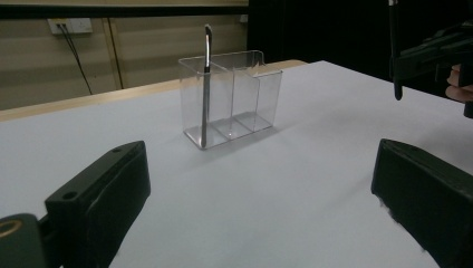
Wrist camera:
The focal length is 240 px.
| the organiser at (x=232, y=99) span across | 0.130 meters |
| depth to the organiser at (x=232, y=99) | 0.285 meters |
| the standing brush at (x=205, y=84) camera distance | 0.260 meters |
